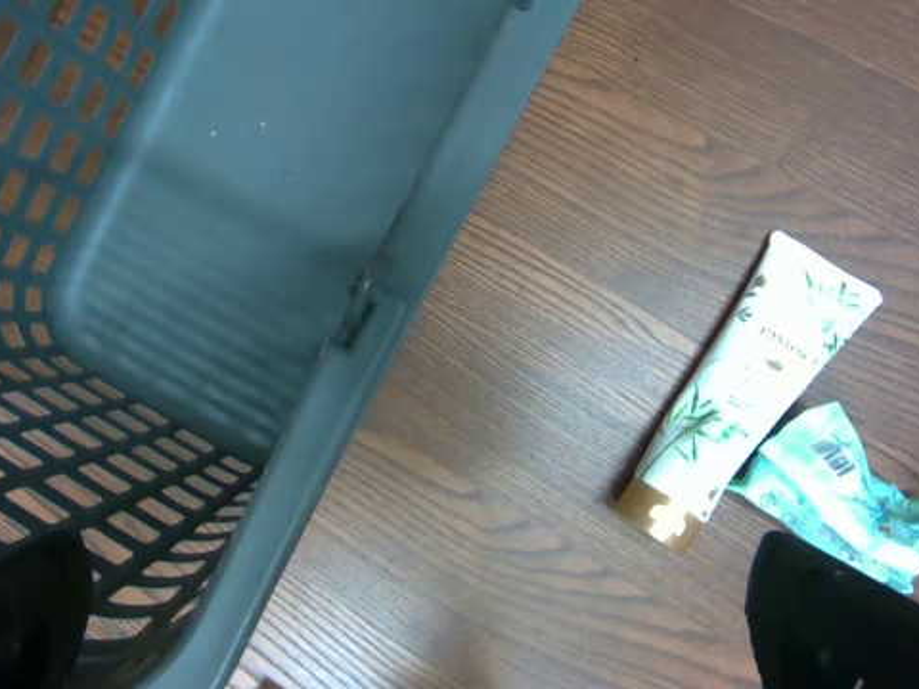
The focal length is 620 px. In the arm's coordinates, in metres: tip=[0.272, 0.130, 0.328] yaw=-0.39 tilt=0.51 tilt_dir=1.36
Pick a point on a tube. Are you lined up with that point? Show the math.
Tube: pixel (805, 305)
Where the gripper would land: (455, 419)
Error right in the picture ≈ 0.220 m
Error up in the picture ≈ 0.078 m
Picture right, in the arm's axes = (cos(yaw), sin(yaw)) = (cos(-0.39), sin(-0.39)) = (0.925, -0.380)
Picture up, in the arm's axes = (-sin(yaw), cos(yaw)) = (0.380, 0.925)
Move = error right × picture right + error up × picture up = 0.220 × (0.925, -0.380) + 0.078 × (0.380, 0.925) = (0.233, -0.011) m
Goal = tip + move = (0.272, 0.130) + (0.233, -0.011) = (0.505, 0.119) m
Distance to move = √(0.233² + (-0.011)²) = 0.233 m
Lined up (within 0.02 m)? 0.233 ≥ 0.02, so no
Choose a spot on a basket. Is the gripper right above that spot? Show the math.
Basket: pixel (136, 192)
Where the gripper would land: (455, 419)
Error right in the picture ≈ -0.240 m
Error up in the picture ≈ 0.164 m
Picture right, in the arm's axes = (cos(yaw), sin(yaw)) = (cos(-0.39), sin(-0.39)) = (0.925, -0.380)
Picture up, in the arm's axes = (-sin(yaw), cos(yaw)) = (0.380, 0.925)
Move = error right × picture right + error up × picture up = -0.240 × (0.925, -0.380) + 0.164 × (0.380, 0.925) = (-0.160, 0.243) m
Goal = tip + move = (0.272, 0.130) + (-0.160, 0.243) = (0.112, 0.373) m
Distance to move = √((-0.160)² + 0.243²) = 0.291 m
Lined up (within 0.02 m)? 0.291 ≥ 0.02, so no
